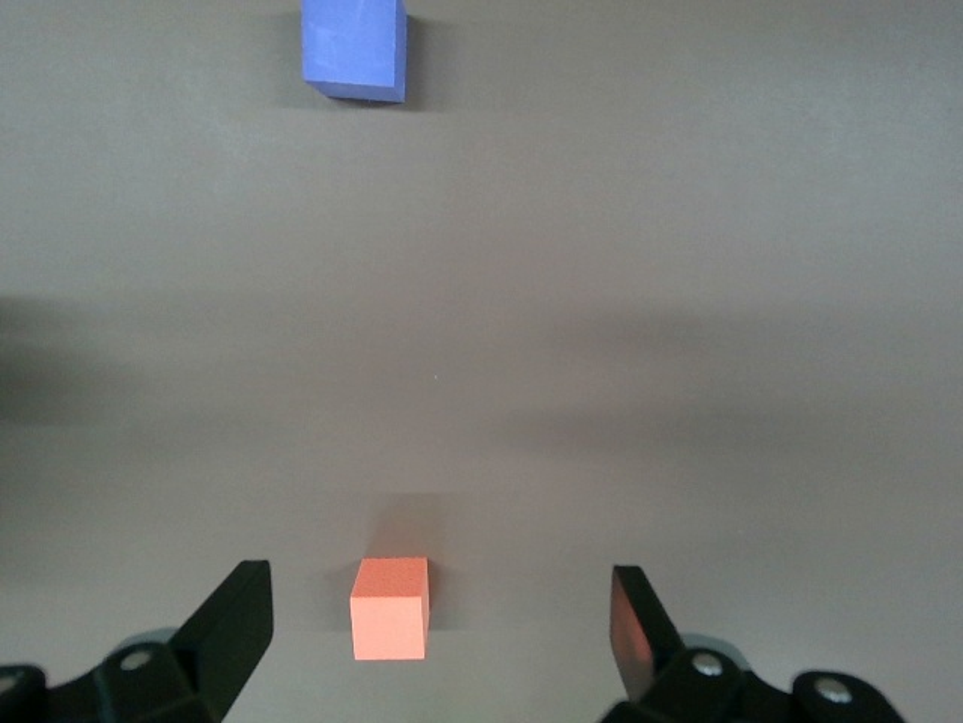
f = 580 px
Question: Tell me whether the blue block at x=352, y=38 is left or right of the end effector.
Answer: Left.

Question: Where is the orange block at x=388, y=595 relative to my fingertips, in my own frame?
Answer: Left 0.068 m; down 0.174 m; forward 0.312 m.

Question: tcp to the blue block at x=352, y=38 along the approach axis, how far
Answer: 0.237 m.

